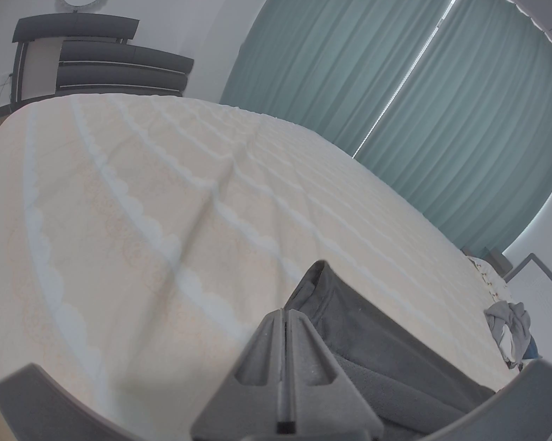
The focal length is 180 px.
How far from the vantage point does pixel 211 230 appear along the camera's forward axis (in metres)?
0.154

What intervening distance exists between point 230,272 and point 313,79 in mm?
1819

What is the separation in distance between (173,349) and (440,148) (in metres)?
1.719

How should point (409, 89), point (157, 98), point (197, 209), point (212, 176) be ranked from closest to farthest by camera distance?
point (197, 209), point (212, 176), point (157, 98), point (409, 89)

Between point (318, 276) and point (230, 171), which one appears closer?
point (318, 276)

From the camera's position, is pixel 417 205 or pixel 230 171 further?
pixel 417 205

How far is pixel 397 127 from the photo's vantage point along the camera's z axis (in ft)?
3.758

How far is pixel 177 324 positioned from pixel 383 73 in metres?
1.785

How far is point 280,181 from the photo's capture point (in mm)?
290

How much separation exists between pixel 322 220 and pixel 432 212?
152.3 cm

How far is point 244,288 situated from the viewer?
0.418ft

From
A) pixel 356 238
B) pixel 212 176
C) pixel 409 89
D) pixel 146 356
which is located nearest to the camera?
pixel 146 356

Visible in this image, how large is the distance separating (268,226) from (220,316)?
10.6 centimetres

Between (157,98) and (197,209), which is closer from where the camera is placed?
(197,209)

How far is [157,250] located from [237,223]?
0.079 m

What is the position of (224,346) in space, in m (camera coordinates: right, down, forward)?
(-0.031, 0.073, 0.092)

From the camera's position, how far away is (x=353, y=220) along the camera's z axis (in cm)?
30.8

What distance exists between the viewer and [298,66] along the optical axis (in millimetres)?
1371

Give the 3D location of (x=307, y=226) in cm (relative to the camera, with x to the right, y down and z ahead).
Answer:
(4.0, 0.8, 22.7)

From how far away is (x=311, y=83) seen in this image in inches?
54.13

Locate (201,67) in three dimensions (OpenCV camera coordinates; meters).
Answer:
(-0.796, -1.597, 1.494)

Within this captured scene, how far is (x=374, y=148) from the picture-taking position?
129.6cm

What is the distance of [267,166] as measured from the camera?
314 millimetres
